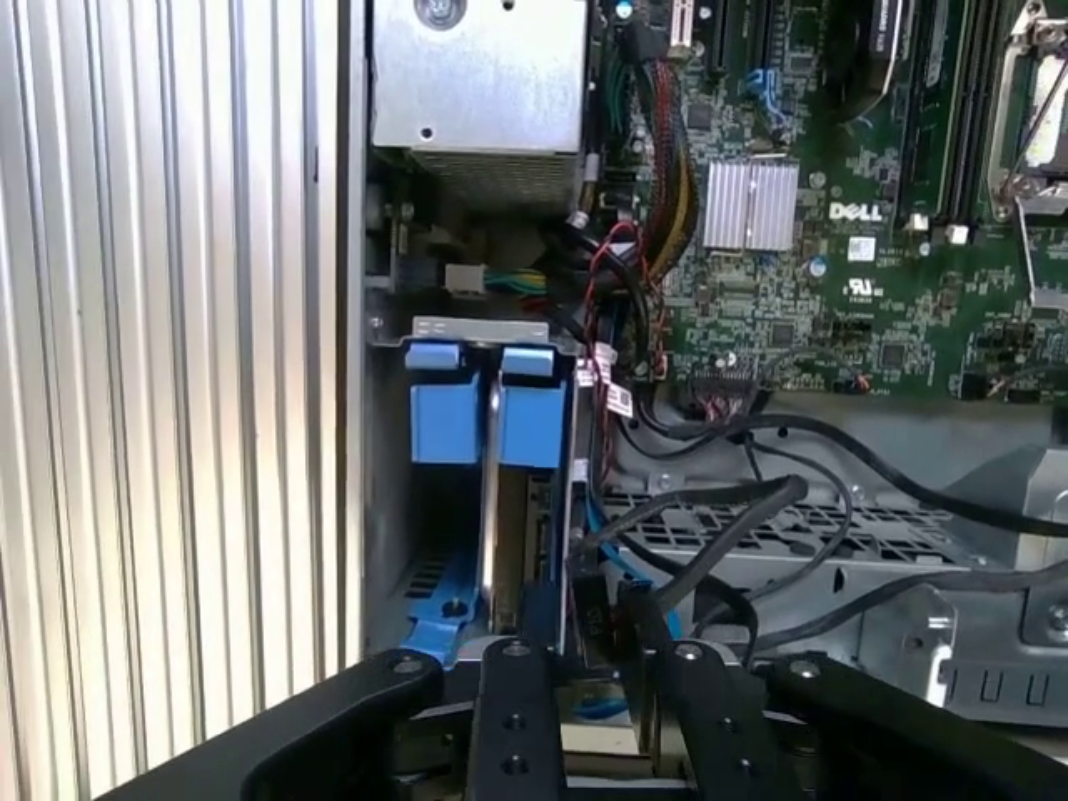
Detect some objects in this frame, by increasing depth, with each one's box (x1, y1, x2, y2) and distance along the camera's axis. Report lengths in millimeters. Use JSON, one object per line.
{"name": "silver heat sink", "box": [372, 0, 587, 210], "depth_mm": 193}
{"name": "black cable", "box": [758, 561, 1068, 652], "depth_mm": 236}
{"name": "red wire", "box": [651, 62, 671, 230], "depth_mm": 261}
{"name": "black cooling fan", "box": [824, 0, 911, 122], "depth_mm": 263}
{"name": "black cable", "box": [619, 534, 759, 669], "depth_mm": 276}
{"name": "black cable", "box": [693, 442, 854, 637], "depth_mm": 277}
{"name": "black cable", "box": [539, 304, 587, 345], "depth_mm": 291}
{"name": "blue cable", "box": [746, 68, 786, 125], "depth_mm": 312}
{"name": "black cable", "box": [536, 222, 651, 362], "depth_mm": 320}
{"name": "green motherboard", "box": [664, 0, 1068, 400], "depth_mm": 334}
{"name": "corrugated metal panel", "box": [0, 0, 344, 799], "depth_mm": 389}

